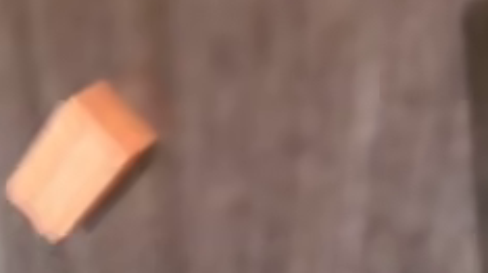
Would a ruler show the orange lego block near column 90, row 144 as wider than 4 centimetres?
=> No.
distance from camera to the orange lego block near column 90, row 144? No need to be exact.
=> Its depth is about 15 centimetres.
